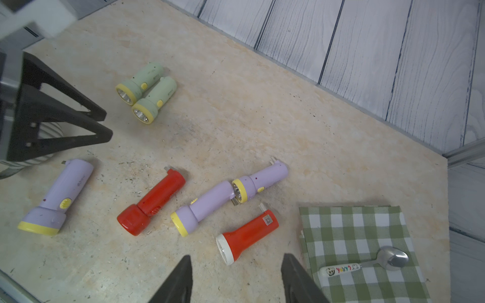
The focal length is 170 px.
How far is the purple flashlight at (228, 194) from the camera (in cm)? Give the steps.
Physical size ≈ 23.3 cm
Edges: (175, 225), (283, 163)
Apparent size = √((283 - 175)² + (225 - 163)²) = 125 px
Depth = focal length × physical size / apparent size = 170 × 23.3 / 125 = 31.7 cm
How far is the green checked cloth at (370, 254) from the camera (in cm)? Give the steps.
Physical size ≈ 21.7 cm
Edges: (303, 255), (415, 254)
Apparent size = √((415 - 303)² + (255 - 254)²) = 112 px
Depth = focal length × physical size / apparent size = 170 × 21.7 / 112 = 32.9 cm
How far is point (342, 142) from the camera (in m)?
0.439
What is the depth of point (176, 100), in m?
0.425
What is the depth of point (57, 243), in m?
0.283
